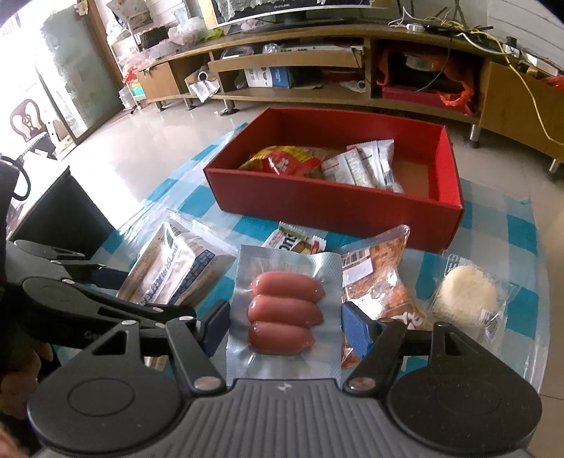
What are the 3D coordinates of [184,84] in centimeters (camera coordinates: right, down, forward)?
(-55.6, -90.6, 121.1)

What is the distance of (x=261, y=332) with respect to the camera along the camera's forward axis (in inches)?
4.91

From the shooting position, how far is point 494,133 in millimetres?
736

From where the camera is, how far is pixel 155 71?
1.149m

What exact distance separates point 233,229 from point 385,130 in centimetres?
25.2

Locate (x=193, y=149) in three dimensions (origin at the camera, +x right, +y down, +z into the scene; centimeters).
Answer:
(-37.7, -40.1, 101.3)

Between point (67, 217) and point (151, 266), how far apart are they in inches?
9.72

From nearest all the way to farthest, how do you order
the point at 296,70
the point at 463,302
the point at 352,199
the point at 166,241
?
the point at 463,302, the point at 166,241, the point at 352,199, the point at 296,70

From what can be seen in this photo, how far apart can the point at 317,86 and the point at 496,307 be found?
3.257ft

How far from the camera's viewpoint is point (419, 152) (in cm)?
32.7

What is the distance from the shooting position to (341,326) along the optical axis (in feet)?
0.428

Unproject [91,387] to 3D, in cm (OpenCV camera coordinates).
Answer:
(-4.6, 3.4, 4.3)

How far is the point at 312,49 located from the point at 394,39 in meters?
0.281

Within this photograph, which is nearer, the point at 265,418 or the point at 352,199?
the point at 265,418

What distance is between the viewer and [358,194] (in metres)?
0.225

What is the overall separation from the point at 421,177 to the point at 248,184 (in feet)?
0.767

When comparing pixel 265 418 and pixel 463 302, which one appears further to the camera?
pixel 463 302

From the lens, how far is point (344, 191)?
9.04 inches

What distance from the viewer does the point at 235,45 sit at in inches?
31.01

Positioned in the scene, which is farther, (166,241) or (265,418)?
(166,241)

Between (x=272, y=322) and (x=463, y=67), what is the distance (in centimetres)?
99.6

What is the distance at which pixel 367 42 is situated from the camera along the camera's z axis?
601 mm

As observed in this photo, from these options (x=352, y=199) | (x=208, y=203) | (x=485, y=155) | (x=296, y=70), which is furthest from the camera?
(x=296, y=70)
